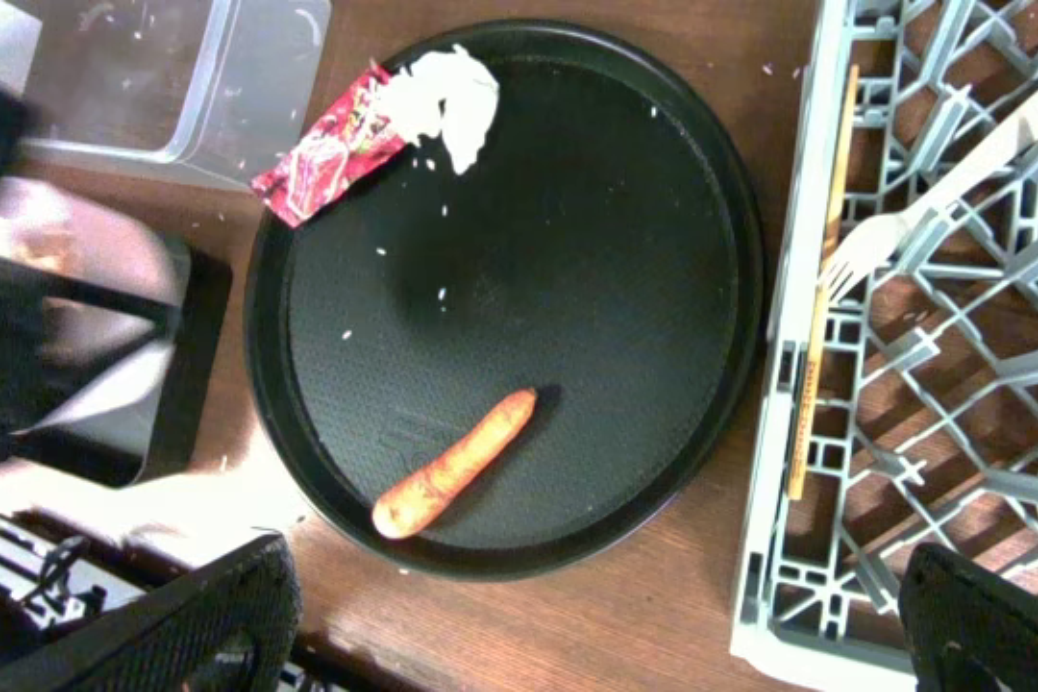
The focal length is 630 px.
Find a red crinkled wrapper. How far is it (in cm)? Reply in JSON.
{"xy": [350, 143], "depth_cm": 43.1}
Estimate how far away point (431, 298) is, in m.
0.427
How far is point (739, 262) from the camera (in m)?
0.367
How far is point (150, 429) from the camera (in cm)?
43.4
